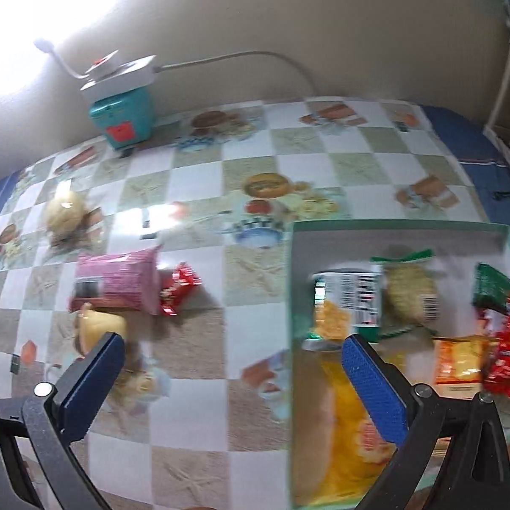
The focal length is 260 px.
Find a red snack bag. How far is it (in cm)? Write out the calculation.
Location: (184, 279)
Endpoints: (161, 309), (193, 269)
Apparent span = √((193 - 161)² + (309 - 269)²) = 51 px
Physical span ≈ 4.5 cm
Distance from the camera = focal length · physical span / apparent span = 260 · 4.5 / 51 = 22.9 cm
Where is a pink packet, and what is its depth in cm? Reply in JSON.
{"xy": [114, 279], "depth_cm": 21.1}
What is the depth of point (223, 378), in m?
0.193
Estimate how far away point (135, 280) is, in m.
0.211
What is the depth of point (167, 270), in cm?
24.7
